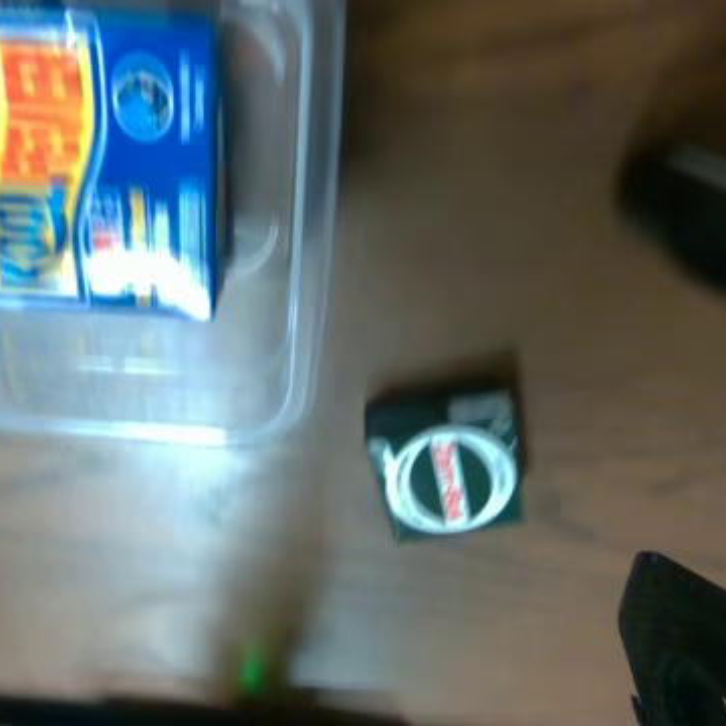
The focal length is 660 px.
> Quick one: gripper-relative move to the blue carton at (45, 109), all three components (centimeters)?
left 9; up 6; forward 16
